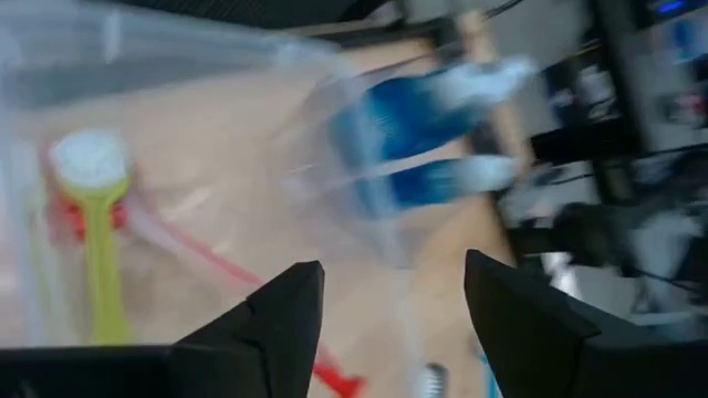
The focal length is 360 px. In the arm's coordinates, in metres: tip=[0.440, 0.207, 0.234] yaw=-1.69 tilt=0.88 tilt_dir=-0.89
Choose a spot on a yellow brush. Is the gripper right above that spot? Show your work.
Yellow brush: at (90, 154)
Spot straight below the gripper: (184, 280)
Gap right in the picture: about -0.073 m
Gap up in the picture: about 0.088 m
Picture right, in the arm's axes = (cos(yaw), sin(yaw)) = (cos(-1.69), sin(-1.69)) = (-0.119, -0.993)
Picture up, in the arm's axes = (-sin(yaw), cos(yaw)) = (0.993, -0.119)
Move = gap right * picture right + gap up * picture up = -0.073 * (-0.119, -0.993) + 0.088 * (0.993, -0.119) = (0.096, 0.062) m
Target = tip + move = (0.440, 0.207) + (0.096, 0.062) = (0.536, 0.269) m
Length of the move = sqrt(0.096^2 + 0.062^2) = 0.114 m
Lined up (within 0.02 m)? 0.114 >= 0.02, so no
